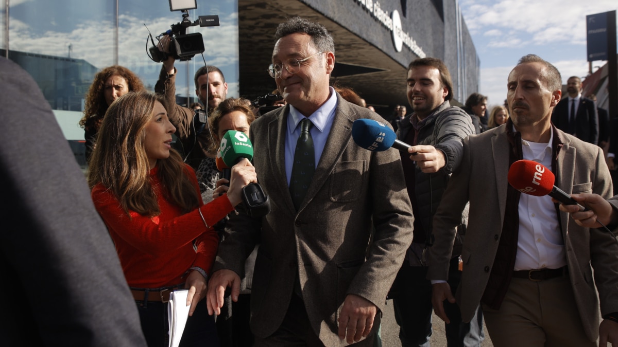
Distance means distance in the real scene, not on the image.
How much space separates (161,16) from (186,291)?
6.27 meters

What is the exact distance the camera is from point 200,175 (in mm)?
3191

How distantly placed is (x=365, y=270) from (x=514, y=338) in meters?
0.91

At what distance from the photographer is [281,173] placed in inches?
87.4

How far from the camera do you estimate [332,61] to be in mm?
2432

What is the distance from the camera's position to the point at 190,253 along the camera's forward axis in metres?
2.41

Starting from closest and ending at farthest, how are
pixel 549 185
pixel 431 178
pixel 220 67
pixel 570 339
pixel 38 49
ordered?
1. pixel 549 185
2. pixel 570 339
3. pixel 431 178
4. pixel 38 49
5. pixel 220 67

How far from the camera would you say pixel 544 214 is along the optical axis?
2.40 m

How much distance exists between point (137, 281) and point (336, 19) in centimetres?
1091

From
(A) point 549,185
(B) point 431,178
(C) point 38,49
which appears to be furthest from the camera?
(C) point 38,49

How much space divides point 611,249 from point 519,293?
49 centimetres

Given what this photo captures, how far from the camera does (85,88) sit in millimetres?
6031

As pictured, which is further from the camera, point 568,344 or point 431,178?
point 431,178

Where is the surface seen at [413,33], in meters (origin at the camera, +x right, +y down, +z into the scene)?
(4.90, -6.54, 22.22)

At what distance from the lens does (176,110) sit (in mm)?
3715

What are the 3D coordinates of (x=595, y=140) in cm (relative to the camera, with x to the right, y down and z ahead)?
(461, -53, 767)

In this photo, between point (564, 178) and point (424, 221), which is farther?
point (424, 221)

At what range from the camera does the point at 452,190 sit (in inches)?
103

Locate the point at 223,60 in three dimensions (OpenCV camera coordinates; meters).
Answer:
(-1.58, -2.09, 8.81)

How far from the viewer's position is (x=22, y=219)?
854 mm

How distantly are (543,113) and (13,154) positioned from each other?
2.38 meters

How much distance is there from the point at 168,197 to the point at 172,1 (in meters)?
2.06

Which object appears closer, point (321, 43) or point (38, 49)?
point (321, 43)
